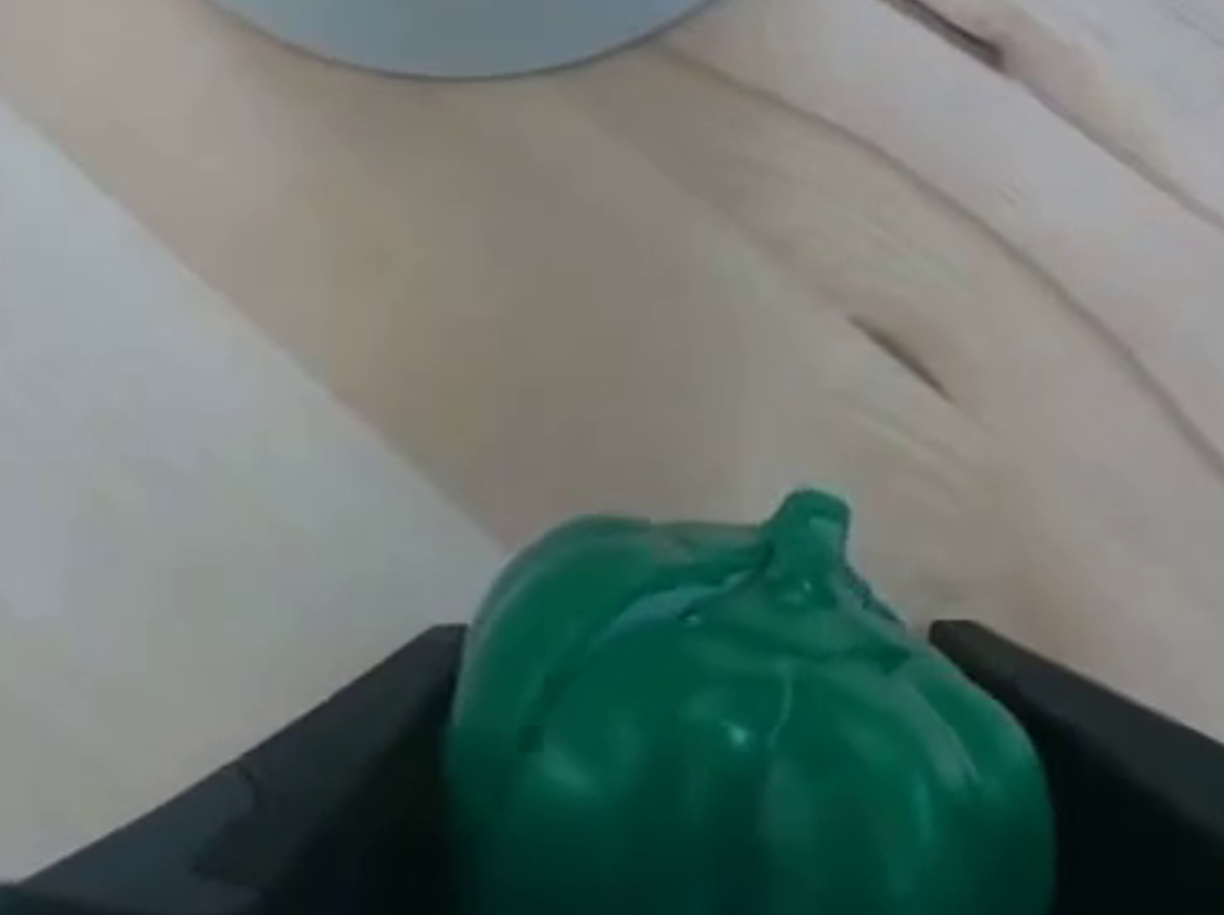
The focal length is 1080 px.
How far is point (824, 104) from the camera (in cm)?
12.0
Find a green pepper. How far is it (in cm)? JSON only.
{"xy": [754, 823], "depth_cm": 6.7}
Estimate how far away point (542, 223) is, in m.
0.119
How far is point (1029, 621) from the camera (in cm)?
10.9
